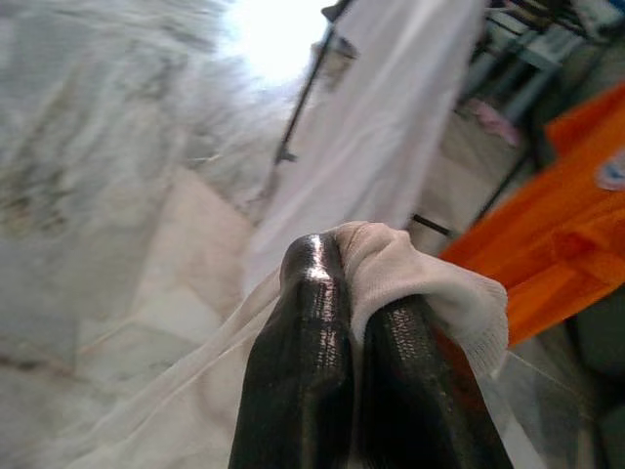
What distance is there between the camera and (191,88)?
105.3 cm

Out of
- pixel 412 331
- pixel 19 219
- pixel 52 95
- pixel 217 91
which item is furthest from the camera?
pixel 217 91

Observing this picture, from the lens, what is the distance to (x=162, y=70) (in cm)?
105.1

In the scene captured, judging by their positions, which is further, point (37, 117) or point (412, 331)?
point (37, 117)

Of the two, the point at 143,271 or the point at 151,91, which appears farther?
the point at 151,91

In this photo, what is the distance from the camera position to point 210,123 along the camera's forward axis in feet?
3.302

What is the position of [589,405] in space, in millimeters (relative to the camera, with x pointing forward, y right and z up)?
(942, 651, -407)

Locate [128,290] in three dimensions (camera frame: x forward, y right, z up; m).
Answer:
(0.723, -0.347, -0.103)

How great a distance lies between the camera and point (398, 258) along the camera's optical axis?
0.074m

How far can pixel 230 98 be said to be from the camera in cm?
109.0

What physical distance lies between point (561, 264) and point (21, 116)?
103.6cm

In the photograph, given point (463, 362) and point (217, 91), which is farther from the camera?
point (217, 91)

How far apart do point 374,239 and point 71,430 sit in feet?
2.225

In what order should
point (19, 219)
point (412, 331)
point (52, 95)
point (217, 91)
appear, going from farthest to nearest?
point (217, 91), point (52, 95), point (19, 219), point (412, 331)

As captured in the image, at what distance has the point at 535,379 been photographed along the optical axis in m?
0.924

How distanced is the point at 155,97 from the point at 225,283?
536 millimetres

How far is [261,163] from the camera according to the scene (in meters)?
0.993

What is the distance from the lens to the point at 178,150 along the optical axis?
922 mm

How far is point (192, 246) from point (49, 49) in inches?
24.96

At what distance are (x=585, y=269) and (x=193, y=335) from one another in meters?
0.609

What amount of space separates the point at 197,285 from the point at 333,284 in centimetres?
74.6

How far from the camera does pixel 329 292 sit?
2.65 inches

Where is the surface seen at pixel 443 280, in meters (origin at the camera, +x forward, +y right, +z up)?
(0.069, 0.022, -0.008)
